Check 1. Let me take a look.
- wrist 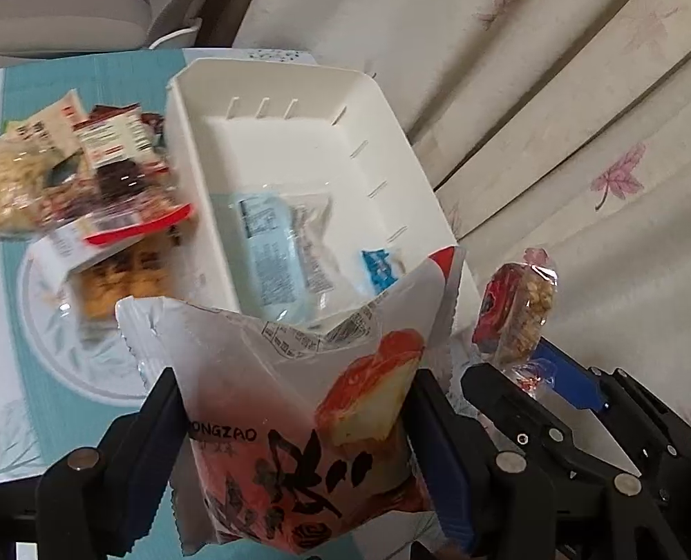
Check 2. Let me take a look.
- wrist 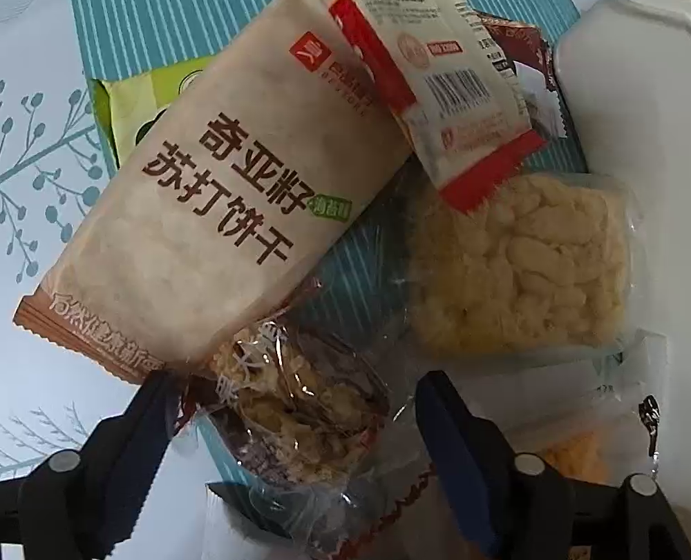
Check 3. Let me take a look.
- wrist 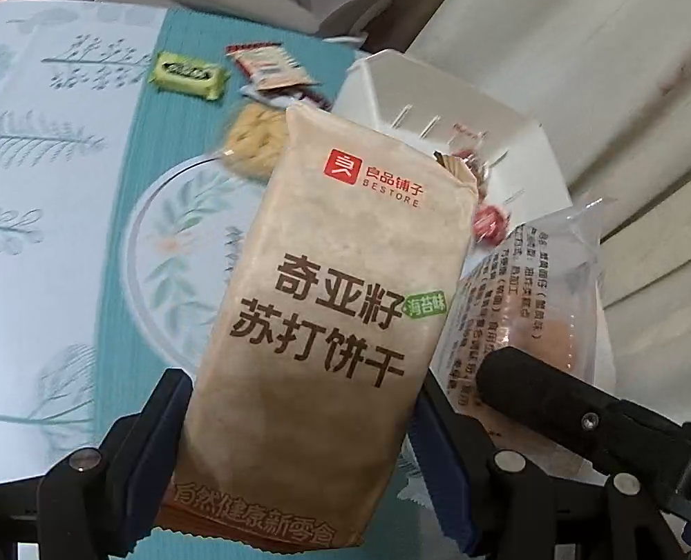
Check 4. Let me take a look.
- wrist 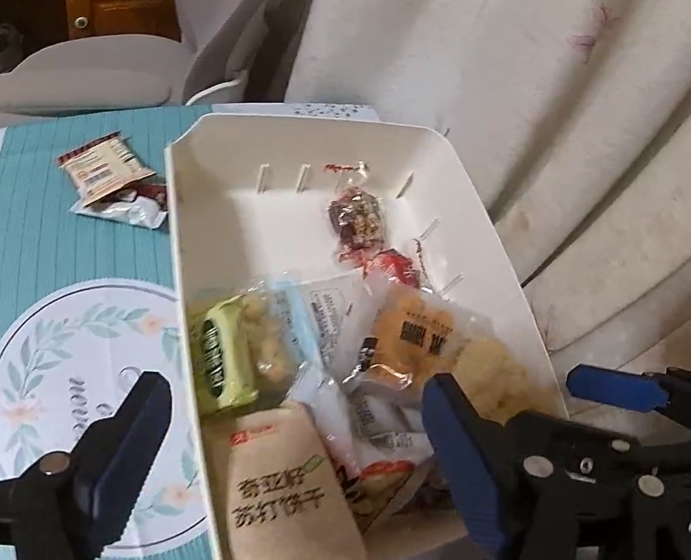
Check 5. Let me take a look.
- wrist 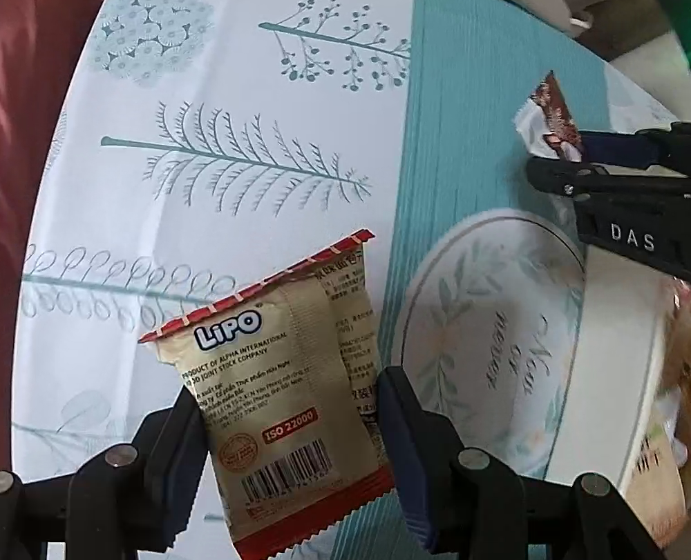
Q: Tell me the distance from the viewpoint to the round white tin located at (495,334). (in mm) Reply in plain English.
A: The round white tin located at (495,334) has a depth from the camera of 295 millimeters.
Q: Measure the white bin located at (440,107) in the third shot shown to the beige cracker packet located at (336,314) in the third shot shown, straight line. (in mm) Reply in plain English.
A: The estimated distance from the beige cracker packet located at (336,314) in the third shot shown to the white bin located at (440,107) in the third shot shown is 394 millimeters.
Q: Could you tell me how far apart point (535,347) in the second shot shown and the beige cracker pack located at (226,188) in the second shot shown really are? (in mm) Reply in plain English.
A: Measured point to point, point (535,347) in the second shot shown and the beige cracker pack located at (226,188) in the second shot shown are 101 millimeters apart.
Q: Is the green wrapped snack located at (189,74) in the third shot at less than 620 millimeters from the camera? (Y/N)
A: Y
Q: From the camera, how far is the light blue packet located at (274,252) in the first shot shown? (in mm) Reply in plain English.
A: The range from the camera to the light blue packet located at (274,252) in the first shot shown is 384 millimeters.
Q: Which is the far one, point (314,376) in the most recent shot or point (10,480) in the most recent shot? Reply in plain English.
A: Between point (314,376) in the most recent shot and point (10,480) in the most recent shot, the greater distance from the camera belongs to point (314,376) in the most recent shot.
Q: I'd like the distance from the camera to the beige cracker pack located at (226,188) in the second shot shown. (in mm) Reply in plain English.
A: The camera is separated from the beige cracker pack located at (226,188) in the second shot shown by 93 millimeters.
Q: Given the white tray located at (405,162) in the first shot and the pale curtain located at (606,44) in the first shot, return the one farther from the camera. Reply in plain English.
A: Of the white tray located at (405,162) in the first shot and the pale curtain located at (606,44) in the first shot, the more remote from the camera is the white tray.
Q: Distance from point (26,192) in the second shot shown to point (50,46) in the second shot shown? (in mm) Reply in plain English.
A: The segment joining point (50,46) in the second shot shown and point (26,192) in the second shot shown has a length of 56 millimeters.
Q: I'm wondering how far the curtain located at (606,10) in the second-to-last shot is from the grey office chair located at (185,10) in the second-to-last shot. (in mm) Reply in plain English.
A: The 3D distance between the grey office chair located at (185,10) in the second-to-last shot and the curtain located at (606,10) in the second-to-last shot comes to 765 millimeters.
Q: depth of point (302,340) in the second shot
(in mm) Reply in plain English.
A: The camera sees point (302,340) in the second shot at a depth of 112 millimeters.
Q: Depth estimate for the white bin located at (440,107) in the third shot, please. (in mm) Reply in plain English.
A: In camera coordinates, the white bin located at (440,107) in the third shot has a depth of 431 millimeters.
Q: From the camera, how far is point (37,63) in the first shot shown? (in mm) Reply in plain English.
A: From where the picture was taken, point (37,63) in the first shot shown is about 363 millimeters away.
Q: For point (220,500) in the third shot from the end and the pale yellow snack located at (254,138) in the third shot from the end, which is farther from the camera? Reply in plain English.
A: Comparing the pale yellow snack located at (254,138) in the third shot from the end and point (220,500) in the third shot from the end, the more distant object is the pale yellow snack located at (254,138) in the third shot from the end.
